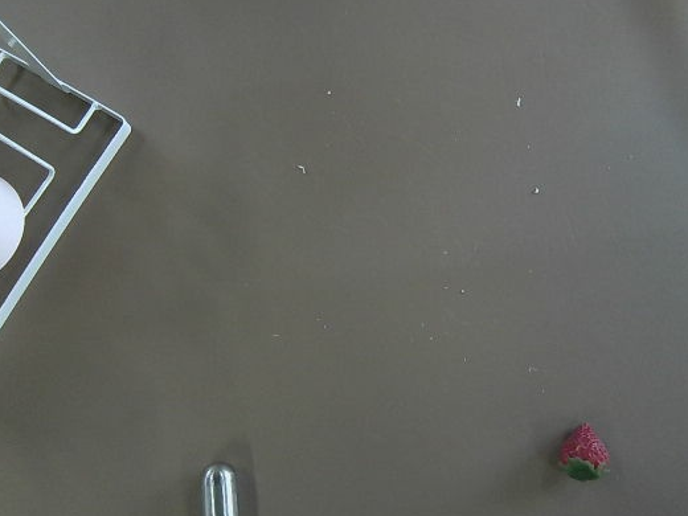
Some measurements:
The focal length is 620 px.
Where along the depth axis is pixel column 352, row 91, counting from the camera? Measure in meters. About 0.467 m.
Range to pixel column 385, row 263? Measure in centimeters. About 44.8 cm.
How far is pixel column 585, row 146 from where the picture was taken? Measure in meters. About 0.470 m.
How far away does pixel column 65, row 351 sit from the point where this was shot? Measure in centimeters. About 42.8 cm.
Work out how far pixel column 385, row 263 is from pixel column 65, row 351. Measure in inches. About 9.1 in.
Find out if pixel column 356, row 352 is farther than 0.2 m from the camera Yep.
